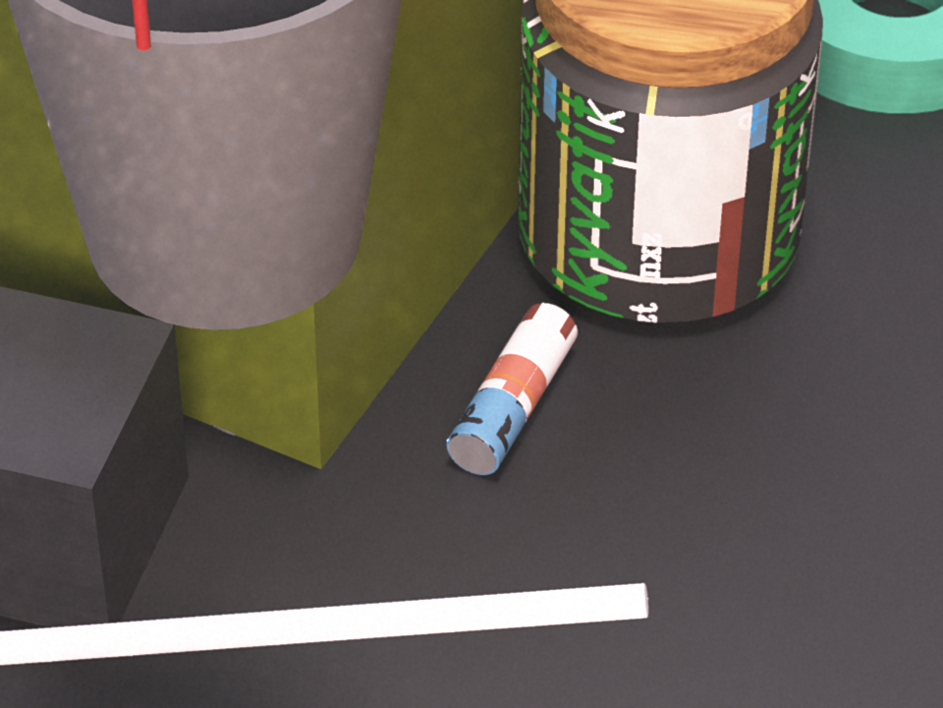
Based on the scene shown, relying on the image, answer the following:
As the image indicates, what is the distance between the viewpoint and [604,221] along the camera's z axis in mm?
791

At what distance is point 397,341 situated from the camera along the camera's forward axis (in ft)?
2.63

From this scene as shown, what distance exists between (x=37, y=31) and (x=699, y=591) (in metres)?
0.27

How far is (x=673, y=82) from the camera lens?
2.481 ft

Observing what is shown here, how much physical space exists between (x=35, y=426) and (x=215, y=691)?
76 mm

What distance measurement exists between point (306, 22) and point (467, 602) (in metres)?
0.12

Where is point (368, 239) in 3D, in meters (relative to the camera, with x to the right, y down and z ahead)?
(-0.025, -0.028, 0.759)

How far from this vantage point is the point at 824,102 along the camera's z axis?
2.887 ft

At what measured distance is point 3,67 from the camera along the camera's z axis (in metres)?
0.74

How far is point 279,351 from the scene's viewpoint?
0.76 m

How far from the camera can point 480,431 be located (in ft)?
2.54

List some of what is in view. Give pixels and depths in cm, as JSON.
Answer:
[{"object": "battery", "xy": [512, 389], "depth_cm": 78.3}]

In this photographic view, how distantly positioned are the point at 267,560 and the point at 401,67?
12.4cm

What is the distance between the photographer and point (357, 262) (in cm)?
75.7

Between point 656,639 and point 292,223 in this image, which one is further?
point 656,639

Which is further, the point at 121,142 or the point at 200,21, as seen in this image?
the point at 200,21

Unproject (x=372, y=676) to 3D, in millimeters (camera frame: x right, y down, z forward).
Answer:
(-23, 76, 738)

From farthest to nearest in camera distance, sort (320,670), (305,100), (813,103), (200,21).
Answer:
(813,103) > (320,670) > (200,21) > (305,100)
